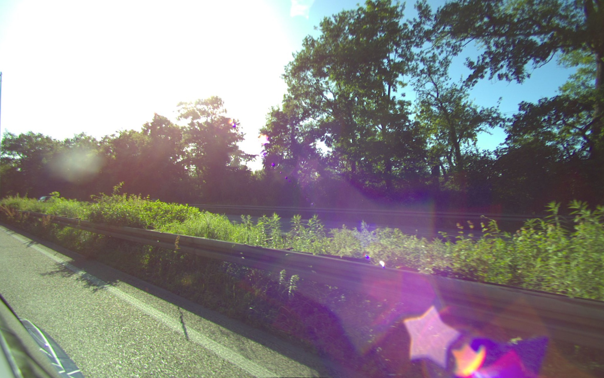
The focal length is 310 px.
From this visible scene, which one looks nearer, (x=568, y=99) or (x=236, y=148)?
(x=568, y=99)

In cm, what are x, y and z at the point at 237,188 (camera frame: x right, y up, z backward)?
(-619, -5, -3254)

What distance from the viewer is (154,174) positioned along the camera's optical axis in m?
39.8

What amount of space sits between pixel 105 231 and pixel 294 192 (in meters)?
19.8

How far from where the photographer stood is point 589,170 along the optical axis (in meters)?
14.3

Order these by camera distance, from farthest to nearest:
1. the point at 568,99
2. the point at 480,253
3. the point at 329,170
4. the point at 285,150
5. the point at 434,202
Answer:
1. the point at 329,170
2. the point at 285,150
3. the point at 434,202
4. the point at 568,99
5. the point at 480,253

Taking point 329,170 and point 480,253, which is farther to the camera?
point 329,170

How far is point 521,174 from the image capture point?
16.6m

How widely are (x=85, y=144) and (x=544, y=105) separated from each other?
73012mm

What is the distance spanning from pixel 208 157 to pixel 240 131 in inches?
409

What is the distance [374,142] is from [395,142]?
2187 mm

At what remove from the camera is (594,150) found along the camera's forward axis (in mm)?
14471

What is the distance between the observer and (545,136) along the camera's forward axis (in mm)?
15935

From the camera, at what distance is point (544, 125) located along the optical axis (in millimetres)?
14804

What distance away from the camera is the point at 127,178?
149 feet

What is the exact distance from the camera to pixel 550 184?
50.7ft

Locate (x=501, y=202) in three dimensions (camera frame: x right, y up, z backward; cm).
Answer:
(1128, -75, -1730)

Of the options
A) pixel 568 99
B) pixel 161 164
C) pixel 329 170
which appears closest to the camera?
pixel 568 99

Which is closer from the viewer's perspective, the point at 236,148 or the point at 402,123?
the point at 402,123

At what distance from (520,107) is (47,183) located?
281 feet

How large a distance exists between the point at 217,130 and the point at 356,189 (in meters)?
21.4

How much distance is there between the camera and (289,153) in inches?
1151

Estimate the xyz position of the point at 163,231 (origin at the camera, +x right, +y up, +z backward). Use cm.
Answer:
(-353, -113, -829)
